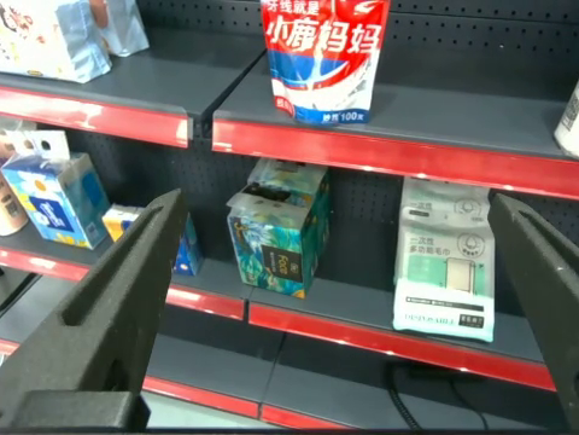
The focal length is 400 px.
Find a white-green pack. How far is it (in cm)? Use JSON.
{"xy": [444, 267], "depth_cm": 69.5}
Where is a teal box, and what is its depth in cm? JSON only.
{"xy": [54, 185], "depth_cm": 69.5}
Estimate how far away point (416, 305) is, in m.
0.682
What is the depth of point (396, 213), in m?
0.850
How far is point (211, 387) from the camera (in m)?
0.926
